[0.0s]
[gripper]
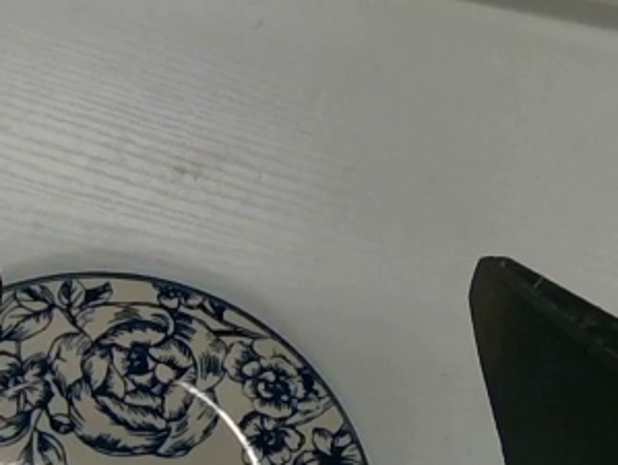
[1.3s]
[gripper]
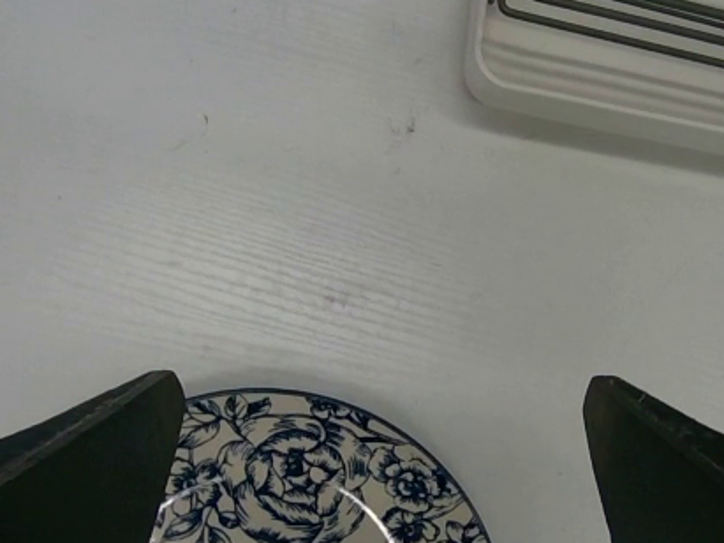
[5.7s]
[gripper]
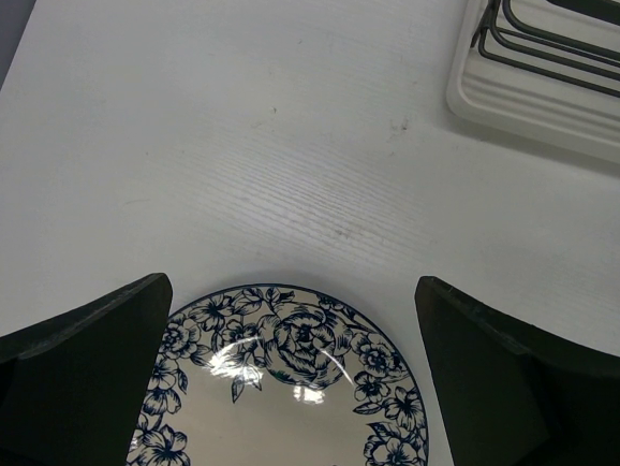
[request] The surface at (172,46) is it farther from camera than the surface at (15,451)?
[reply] Yes
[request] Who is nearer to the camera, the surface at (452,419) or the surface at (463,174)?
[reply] The surface at (452,419)
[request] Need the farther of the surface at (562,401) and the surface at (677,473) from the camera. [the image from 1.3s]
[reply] The surface at (562,401)
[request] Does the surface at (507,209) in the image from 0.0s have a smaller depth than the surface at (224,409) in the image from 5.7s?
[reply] No
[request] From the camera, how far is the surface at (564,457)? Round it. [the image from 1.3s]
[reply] Roughly 13 inches
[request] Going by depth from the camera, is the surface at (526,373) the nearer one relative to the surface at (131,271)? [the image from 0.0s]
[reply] Yes
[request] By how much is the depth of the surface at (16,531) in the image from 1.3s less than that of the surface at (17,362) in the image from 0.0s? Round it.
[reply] 8 inches
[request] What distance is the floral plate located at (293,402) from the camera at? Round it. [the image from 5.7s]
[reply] Roughly 11 inches
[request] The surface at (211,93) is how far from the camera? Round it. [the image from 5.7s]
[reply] Roughly 12 inches
